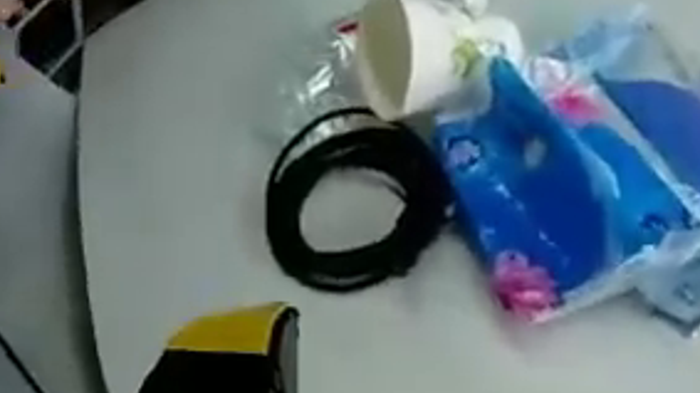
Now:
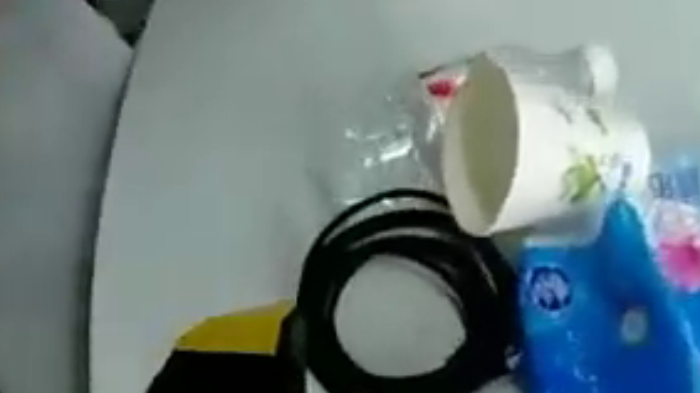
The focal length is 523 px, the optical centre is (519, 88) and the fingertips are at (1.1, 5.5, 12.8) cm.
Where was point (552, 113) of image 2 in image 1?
[431, 11]
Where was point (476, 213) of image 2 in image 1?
[388, 104]
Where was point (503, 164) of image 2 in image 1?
[403, 54]
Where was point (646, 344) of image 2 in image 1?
[547, 161]
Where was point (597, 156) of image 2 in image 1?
[475, 39]
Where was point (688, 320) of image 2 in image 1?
[577, 134]
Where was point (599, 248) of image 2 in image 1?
[494, 107]
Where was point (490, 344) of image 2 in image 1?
[427, 203]
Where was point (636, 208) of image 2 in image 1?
[512, 63]
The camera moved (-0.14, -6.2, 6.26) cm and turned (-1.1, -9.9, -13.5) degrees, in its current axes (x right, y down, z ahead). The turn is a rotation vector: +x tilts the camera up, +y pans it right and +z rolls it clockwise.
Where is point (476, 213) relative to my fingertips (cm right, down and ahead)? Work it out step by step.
Match in image 1: (388, 104)
Lens distortion: small
Without the rotation = (388, 104) rotated by (1.1, 9.9, 13.5) degrees = (481, 74)
Parallax in y = 74 - 213 = -139 px
Pixels from centre = 74 - 88 = -14 px
Depth = (focal length * move down - pixels from centre * move ahead) / parallax = (523 * (-6.2) - (-14) * 6.26) / (-139) = (-3242.6 - (-87.64)) / (-139) = -3154.96 / (-139) = 22.7 cm
Right of the camera ≈ -1.9 cm
Down from the camera ≈ 5.6 cm
From the fingertips = (right, down, depth) - fingertips = (-1.9, 5.6, 22.7) - (1.1, 5.5, 12.8) = (-3.0, 0.1, 9.9) cm
Between the fingers? no
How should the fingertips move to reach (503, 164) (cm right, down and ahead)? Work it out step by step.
Match in image 1: (403, 54)
Lens distortion: small
Without the rotation = (403, 54) rotated by (1.1, 9.9, 13.5) degrees = (506, 30)
Parallax in y = 30 - 164 = -134 px
Pixels from centre = 30 - 88 = -58 px
Depth = (focal length * move down - pixels from centre * move ahead) / parallax = (523 * (-6.2) - (-58) * 6.26) / (-134) = (-3242.6 - (-363.08)) / (-134) = -2879.52 / (-134) = 21.5 cm
Right of the camera = (x - centre x) * depth / focal length = (503 - 519) * 21.5 / 523 = -0.7 cm
Down from the camera = (y - centre y) * depth / focal length = (164 - 88) * 21.5 / 523 = 3.1 cm
From the fingertips = (right, down, depth) - fingertips = (-0.7, 3.1, 21.5) - (1.1, 5.5, 12.8) = (-1.8, -2.4, 8.7) cm
Between the fingers? no
